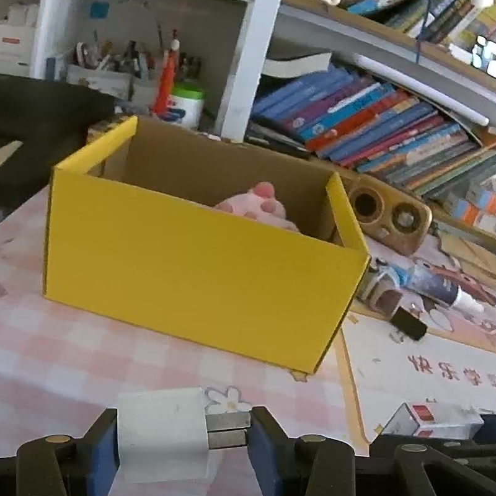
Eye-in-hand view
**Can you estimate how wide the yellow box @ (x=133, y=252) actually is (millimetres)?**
234

